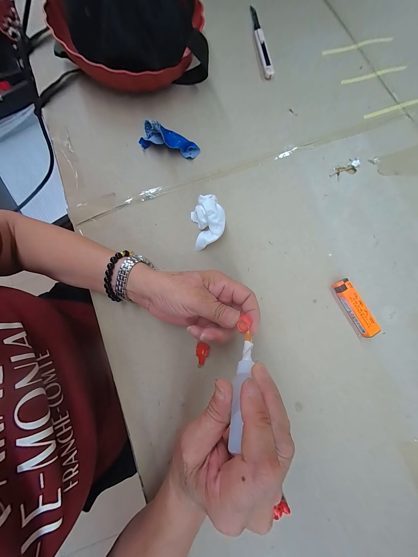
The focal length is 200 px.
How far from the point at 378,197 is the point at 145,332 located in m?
0.41

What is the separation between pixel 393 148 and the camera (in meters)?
0.33

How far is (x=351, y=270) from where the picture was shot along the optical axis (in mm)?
297

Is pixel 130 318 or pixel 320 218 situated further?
pixel 320 218

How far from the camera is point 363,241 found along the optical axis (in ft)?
1.00

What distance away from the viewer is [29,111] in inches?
22.69

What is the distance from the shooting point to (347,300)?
276 mm

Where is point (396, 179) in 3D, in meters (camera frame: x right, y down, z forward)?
(0.298, -0.158, 0.324)

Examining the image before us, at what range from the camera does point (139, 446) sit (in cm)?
25.6

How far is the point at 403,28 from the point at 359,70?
0.438ft

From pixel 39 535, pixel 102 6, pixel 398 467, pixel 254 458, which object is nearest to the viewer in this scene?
pixel 254 458

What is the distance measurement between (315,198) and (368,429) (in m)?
0.32

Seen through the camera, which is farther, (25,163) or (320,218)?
(25,163)

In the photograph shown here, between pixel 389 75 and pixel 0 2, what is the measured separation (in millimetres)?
1051

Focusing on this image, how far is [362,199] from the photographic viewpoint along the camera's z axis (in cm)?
31.7

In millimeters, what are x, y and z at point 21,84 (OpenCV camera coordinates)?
(-512, -530, 537)

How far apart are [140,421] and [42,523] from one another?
0.11m

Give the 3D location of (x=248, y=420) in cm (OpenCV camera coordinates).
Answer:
(2.4, 8.8, 12.4)

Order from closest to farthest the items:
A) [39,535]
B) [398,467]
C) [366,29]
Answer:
[39,535] < [398,467] < [366,29]

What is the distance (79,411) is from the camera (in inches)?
8.53

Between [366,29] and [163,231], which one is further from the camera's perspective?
[366,29]

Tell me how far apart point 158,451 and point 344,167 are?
48.7cm

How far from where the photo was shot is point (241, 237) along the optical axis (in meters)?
0.29
